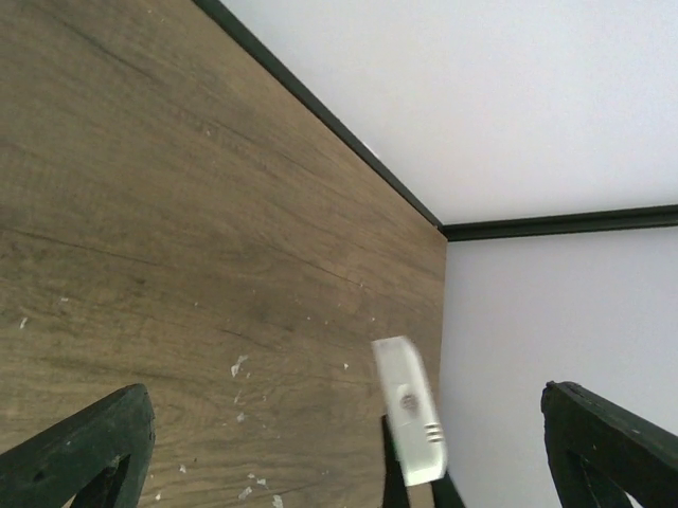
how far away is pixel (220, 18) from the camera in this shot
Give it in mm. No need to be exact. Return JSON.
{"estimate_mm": 383}

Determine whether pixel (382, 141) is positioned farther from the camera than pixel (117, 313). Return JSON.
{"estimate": true}

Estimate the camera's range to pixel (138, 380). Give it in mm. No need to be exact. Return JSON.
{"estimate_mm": 288}

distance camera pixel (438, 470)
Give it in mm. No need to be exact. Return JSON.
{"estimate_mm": 143}

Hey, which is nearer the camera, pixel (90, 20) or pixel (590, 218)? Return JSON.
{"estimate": "pixel (90, 20)"}

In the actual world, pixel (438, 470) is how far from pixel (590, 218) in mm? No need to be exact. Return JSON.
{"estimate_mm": 732}

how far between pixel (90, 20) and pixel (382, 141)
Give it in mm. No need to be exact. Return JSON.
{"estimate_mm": 395}

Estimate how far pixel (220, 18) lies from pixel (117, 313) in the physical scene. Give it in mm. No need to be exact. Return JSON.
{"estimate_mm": 284}

